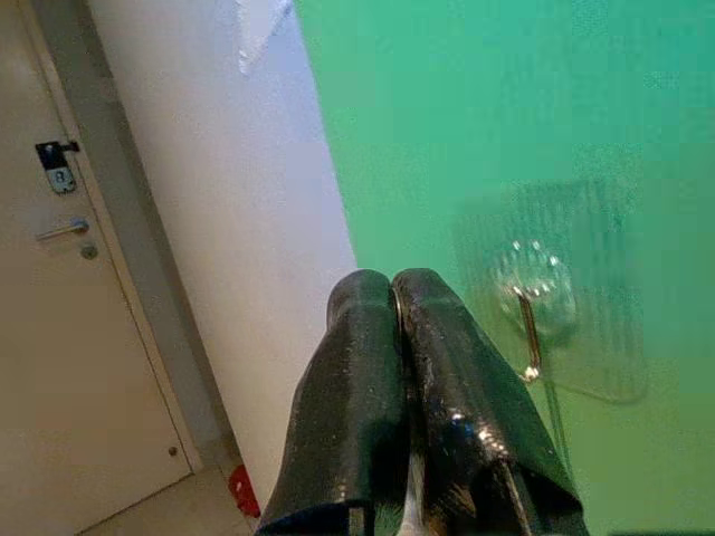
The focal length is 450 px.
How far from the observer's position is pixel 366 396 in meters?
0.060

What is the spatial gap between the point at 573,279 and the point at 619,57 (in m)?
0.058

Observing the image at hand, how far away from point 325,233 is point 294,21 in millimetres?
108

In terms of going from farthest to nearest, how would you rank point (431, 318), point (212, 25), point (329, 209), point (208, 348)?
point (208, 348) → point (212, 25) → point (329, 209) → point (431, 318)

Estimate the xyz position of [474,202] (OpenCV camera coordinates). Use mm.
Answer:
(38, -19, 148)

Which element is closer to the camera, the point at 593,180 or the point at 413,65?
the point at 593,180

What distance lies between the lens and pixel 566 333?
0.135 metres

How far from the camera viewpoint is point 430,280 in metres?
0.092

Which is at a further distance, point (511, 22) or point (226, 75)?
point (226, 75)

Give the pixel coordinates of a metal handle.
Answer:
(60,230)

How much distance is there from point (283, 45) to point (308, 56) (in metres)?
0.031

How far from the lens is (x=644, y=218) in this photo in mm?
107

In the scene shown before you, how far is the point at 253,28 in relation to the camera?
0.877 feet

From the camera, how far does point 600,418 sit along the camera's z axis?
133mm

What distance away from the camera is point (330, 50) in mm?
198

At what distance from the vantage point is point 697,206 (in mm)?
98

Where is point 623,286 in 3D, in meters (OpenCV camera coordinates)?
(0.069, 0.006, 0.116)
